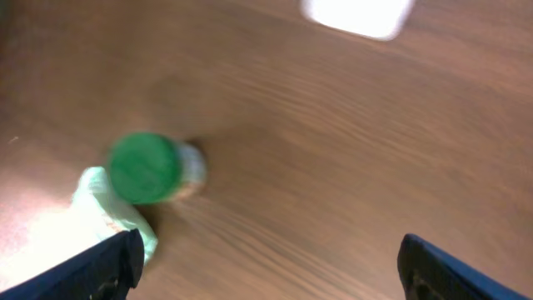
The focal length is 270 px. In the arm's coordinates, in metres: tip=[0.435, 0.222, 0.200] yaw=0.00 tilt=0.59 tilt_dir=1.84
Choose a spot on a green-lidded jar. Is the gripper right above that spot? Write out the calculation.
Green-lidded jar: pixel (156, 165)
Spot straight below the gripper: (298, 207)
Gap right in the picture ~ -0.122 m
Gap up in the picture ~ 0.039 m
Picture right, in the arm's axes = (cos(yaw), sin(yaw)) = (cos(0.00), sin(0.00)) = (1.000, 0.000)
Picture up, in the arm's axes = (-sin(yaw), cos(yaw)) = (0.000, 1.000)
Move = gap right * picture right + gap up * picture up = -0.122 * (1.000, 0.000) + 0.039 * (0.000, 1.000) = (-0.122, 0.039) m
Target = tip + move = (0.435, 0.222) + (-0.122, 0.039) = (0.313, 0.261) m
Distance to move = sqrt((-0.122)**2 + 0.039**2) = 0.128 m
Lined up (within 0.02 m)? 0.128 >= 0.02, so no
